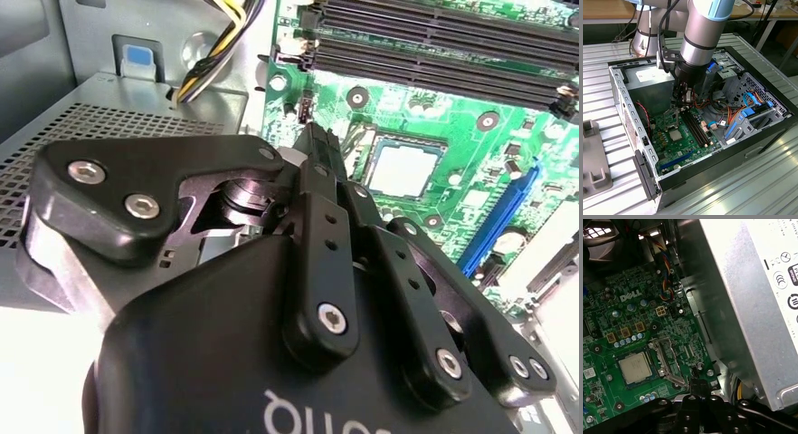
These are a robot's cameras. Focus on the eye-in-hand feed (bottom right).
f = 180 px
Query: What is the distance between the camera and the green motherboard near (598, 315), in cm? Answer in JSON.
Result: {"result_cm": 21.5}
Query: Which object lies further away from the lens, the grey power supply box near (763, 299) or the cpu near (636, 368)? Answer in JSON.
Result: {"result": "cpu"}
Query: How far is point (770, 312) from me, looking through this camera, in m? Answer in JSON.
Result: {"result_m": 0.075}
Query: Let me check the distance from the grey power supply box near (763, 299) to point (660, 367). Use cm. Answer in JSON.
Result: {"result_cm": 16.5}
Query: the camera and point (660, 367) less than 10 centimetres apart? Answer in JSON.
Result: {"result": false}
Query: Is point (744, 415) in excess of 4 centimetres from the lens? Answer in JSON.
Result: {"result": true}
